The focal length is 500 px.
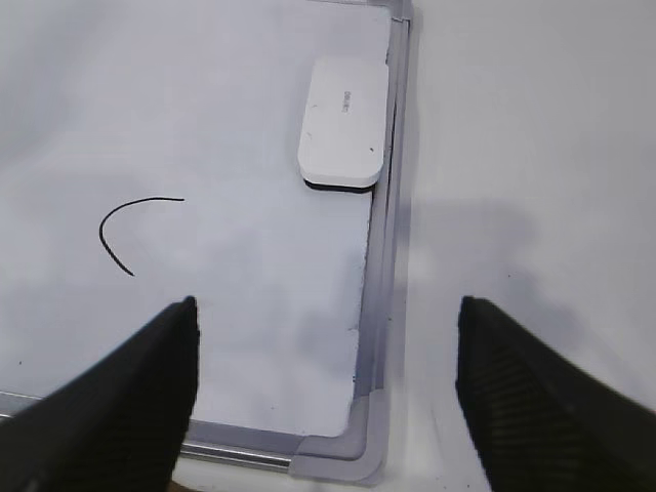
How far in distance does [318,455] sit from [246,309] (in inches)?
3.96

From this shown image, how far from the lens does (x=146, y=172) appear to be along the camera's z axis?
39.1cm

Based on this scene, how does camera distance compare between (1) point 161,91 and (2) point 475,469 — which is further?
(1) point 161,91

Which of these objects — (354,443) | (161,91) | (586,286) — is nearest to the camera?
(354,443)

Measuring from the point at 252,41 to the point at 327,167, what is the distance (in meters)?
0.18

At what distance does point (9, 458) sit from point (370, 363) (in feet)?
0.87

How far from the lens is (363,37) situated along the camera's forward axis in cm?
49.0

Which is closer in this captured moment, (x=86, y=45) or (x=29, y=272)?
(x=29, y=272)

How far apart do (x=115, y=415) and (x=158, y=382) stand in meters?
0.02

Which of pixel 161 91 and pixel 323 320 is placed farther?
pixel 161 91

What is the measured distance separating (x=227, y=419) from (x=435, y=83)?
34.4cm

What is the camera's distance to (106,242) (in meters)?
0.36

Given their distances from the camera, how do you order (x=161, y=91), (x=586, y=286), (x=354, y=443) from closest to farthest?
(x=354, y=443), (x=586, y=286), (x=161, y=91)

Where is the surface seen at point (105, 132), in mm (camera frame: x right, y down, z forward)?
(-183, -77, 412)

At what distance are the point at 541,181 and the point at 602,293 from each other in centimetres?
10.2

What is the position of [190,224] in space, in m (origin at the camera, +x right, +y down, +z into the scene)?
(-0.102, -0.002, 0.366)

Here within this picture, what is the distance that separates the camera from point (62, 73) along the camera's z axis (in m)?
0.45

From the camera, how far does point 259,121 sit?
1.389 ft

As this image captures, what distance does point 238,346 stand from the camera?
31.4cm

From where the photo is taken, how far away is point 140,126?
0.42 meters

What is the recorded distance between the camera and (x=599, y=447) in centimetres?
6.7

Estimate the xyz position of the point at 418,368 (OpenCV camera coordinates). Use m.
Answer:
(0.056, 0.089, 0.318)

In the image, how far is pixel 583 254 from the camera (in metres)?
0.37
